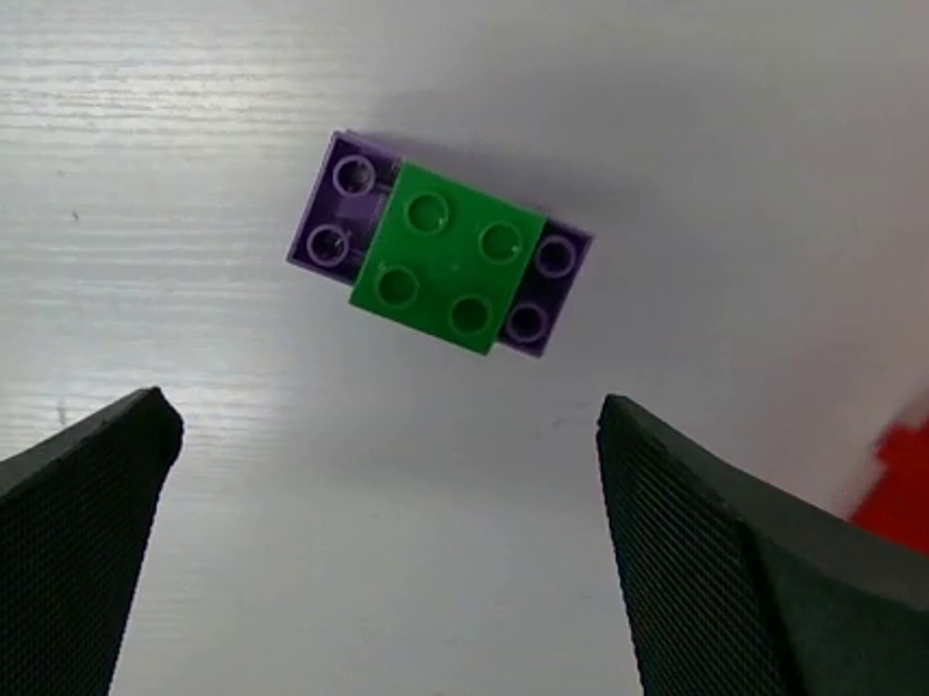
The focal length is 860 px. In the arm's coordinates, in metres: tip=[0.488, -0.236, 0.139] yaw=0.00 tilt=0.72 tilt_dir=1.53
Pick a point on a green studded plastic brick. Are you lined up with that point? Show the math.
Green studded plastic brick: at (449, 251)
Spot straight below the gripper: (384, 296)
Error right in the picture: about 0.014 m
Error up in the picture: about 0.024 m
Picture right, in the arm's axes = (cos(yaw), sin(yaw)) = (cos(0.00), sin(0.00)) = (1.000, 0.000)
Picture up, in the arm's axes = (-sin(yaw), cos(yaw)) = (0.000, 1.000)
Move = error right * picture right + error up * picture up = 0.014 * (1.000, 0.000) + 0.024 * (0.000, 1.000) = (0.014, 0.024) m
New position = tip + move = (0.488, -0.236) + (0.014, 0.024) = (0.502, -0.212) m
Length of the move = sqrt(0.014^2 + 0.024^2) = 0.028 m
Lined up (within 0.02 m)? 0.028 >= 0.02, so no
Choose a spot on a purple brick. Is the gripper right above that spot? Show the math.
Purple brick: at (353, 190)
Spot straight below the gripper: (384, 296)
Error right in the picture: about -0.006 m
Error up in the picture: about 0.036 m
Picture right, in the arm's axes = (cos(yaw), sin(yaw)) = (cos(0.00), sin(0.00)) = (1.000, 0.000)
Picture up, in the arm's axes = (-sin(yaw), cos(yaw)) = (0.000, 1.000)
Move = error right * picture right + error up * picture up = -0.006 * (1.000, 0.000) + 0.036 * (0.000, 1.000) = (-0.006, 0.036) m
New position = tip + move = (0.488, -0.236) + (-0.006, 0.036) = (0.482, -0.200) m
Length of the move = sqrt((-0.006)^2 + 0.036^2) = 0.036 m
Lined up (within 0.02 m)? 0.036 >= 0.02, so no
